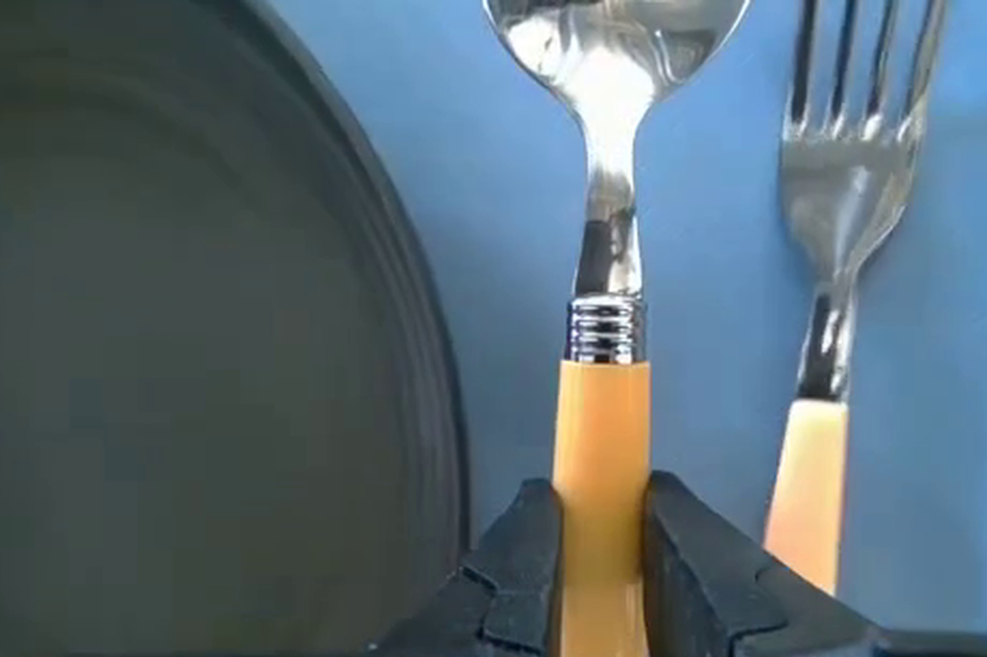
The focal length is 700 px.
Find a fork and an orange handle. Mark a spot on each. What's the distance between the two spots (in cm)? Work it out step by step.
Fork: pixel (850, 138), depth ≈ 13.8 cm
Orange handle: pixel (803, 535), depth ≈ 14.7 cm
Offset in the image plane ≈ 8.1 cm
Depth offset = 14.7 - 13.8 = 0.9 cm
Distance = √(offset in the image plane² + depth offset²) = √(8.1² + 0.9²) = 8.1 cm
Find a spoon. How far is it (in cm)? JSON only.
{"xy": [612, 52], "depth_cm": 9.7}
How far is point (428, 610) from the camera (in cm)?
6.5
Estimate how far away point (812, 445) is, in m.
0.14
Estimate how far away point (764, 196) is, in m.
0.14
